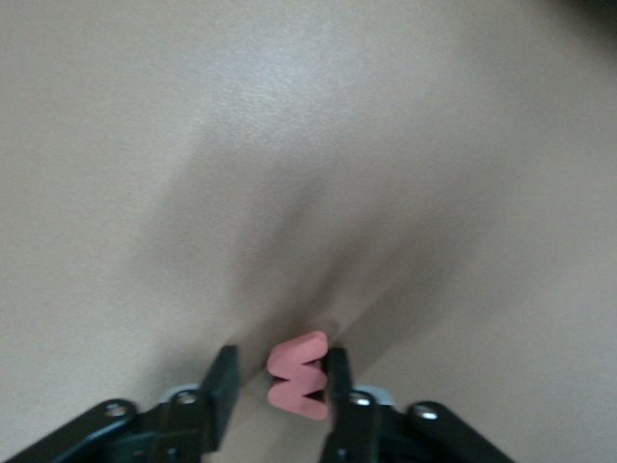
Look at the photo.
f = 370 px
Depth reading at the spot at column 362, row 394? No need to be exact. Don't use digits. one hundred seventeen millimetres
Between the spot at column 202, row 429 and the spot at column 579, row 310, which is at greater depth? the spot at column 579, row 310
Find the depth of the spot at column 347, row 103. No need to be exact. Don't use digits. one hundred thirty-eight millimetres
